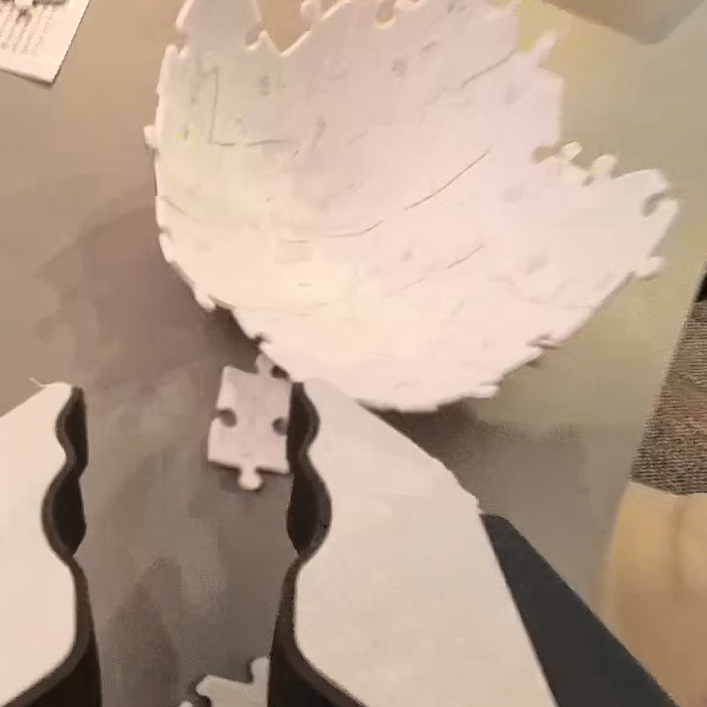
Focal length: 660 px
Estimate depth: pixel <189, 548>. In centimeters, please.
I'd say 16.7 cm.
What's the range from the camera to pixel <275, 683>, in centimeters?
Close to 7.4 cm.
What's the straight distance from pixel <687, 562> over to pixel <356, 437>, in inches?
roughly 9.3 in
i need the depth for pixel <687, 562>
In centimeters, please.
It's roughly 29.4 cm from the lens.
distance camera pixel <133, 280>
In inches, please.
Depth: 7.6 in.
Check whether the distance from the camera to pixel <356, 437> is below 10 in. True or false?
True
